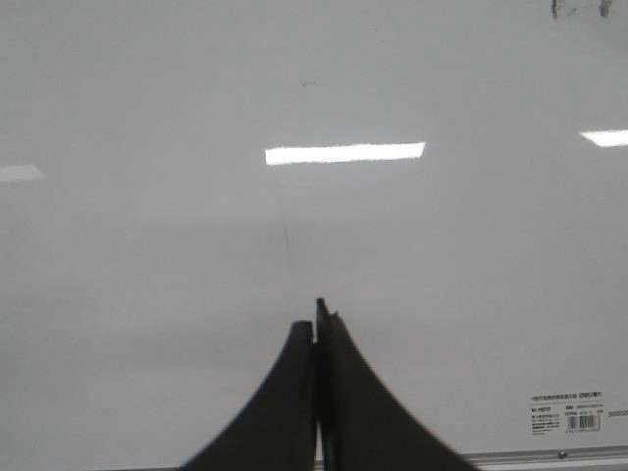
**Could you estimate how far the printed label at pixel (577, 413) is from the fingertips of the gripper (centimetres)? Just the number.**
28.2

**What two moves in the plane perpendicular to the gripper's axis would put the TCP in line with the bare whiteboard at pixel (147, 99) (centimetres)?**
left: 10.7, then up: 3.7

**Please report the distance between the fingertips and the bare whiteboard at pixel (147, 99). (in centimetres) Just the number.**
24.4

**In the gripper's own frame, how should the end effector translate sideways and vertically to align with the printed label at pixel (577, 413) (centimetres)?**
right: 17.1, then down: 15.8

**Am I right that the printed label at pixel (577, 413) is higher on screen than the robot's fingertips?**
no

